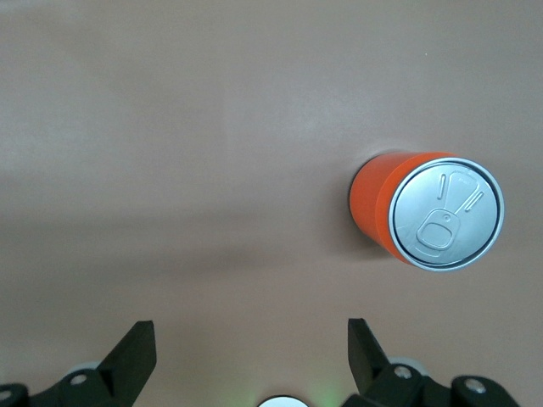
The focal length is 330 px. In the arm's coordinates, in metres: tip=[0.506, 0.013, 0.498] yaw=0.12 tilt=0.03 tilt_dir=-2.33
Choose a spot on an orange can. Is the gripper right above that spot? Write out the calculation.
Orange can: at (427, 220)
Spot straight below the gripper: (271, 200)
Offset right in the image ≈ 0.224 m
Offset up in the image ≈ -0.006 m
Image right, in the arm's axes = (cos(yaw), sin(yaw)) = (cos(0.12), sin(0.12)) = (0.993, 0.120)
Image up, in the arm's axes = (-sin(yaw), cos(yaw)) = (-0.120, 0.993)
Move = offset right × image right + offset up × image up = 0.224 × (0.993, 0.120) + (-0.006) × (-0.120, 0.993) = (0.223, 0.021) m
New position = tip + move = (0.506, 0.013) + (0.223, 0.021) = (0.729, 0.034) m
Distance to move = √(0.223² + 0.021²) = 0.224 m
Lined up (within 0.02 m)? 0.224 ≥ 0.02, so no
